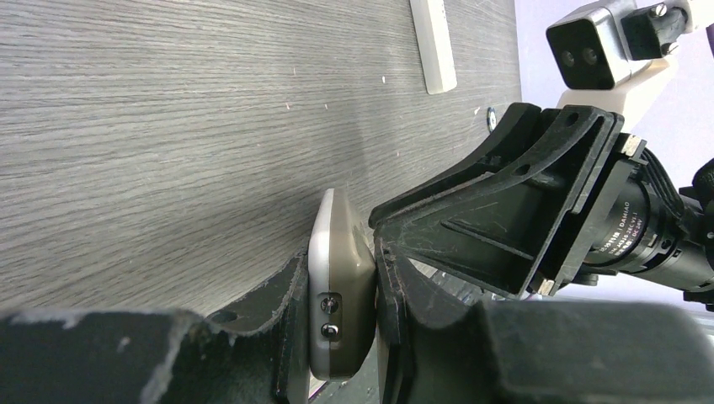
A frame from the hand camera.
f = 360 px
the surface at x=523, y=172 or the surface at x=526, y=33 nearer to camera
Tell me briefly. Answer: The nearer one is the surface at x=523, y=172.
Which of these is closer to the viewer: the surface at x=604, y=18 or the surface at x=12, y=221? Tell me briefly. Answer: The surface at x=12, y=221 is the nearer one.
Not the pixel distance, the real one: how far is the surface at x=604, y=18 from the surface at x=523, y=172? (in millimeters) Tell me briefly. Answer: Around 86 millimetres, point to point.
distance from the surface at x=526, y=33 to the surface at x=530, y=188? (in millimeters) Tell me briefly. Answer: It's about 650 millimetres.
